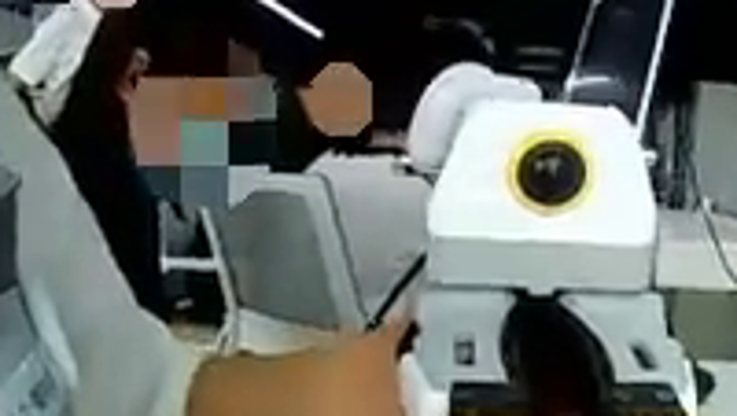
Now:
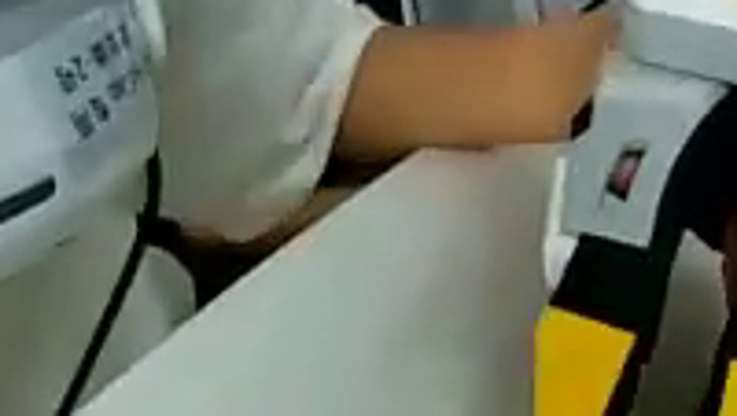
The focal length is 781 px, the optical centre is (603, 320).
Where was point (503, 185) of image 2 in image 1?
out of view
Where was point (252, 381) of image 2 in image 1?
out of view
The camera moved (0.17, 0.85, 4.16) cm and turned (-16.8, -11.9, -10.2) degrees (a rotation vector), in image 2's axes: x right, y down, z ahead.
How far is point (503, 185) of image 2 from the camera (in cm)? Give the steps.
Same point in image 1: out of view, so can't triangulate
Estimated depth ≈ 37.5 cm
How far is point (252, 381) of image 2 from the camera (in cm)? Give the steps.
Same point in image 1: out of view, so can't triangulate
Estimated depth ≈ 20.5 cm
